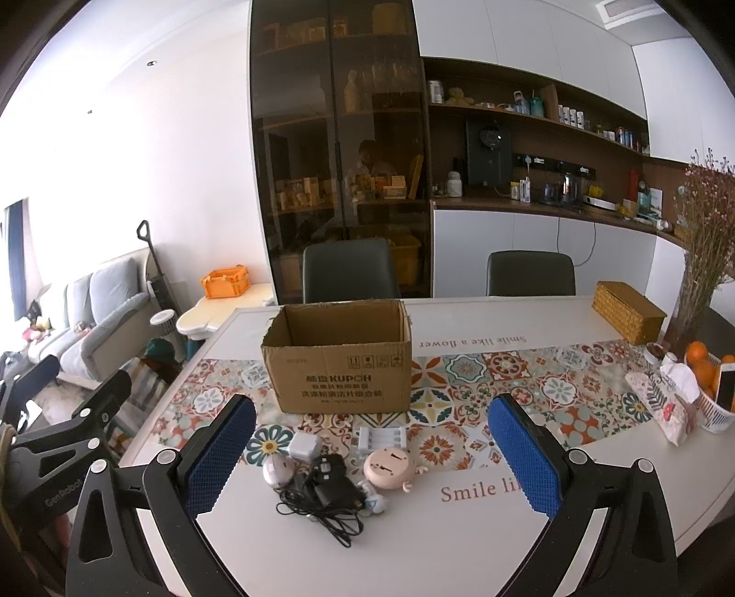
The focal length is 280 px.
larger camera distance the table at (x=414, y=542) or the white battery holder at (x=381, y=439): The white battery holder
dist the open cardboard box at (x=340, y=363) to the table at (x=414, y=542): 28 cm
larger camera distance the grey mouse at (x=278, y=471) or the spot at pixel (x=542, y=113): The spot at pixel (x=542, y=113)
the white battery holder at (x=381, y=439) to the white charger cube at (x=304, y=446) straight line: 12 cm
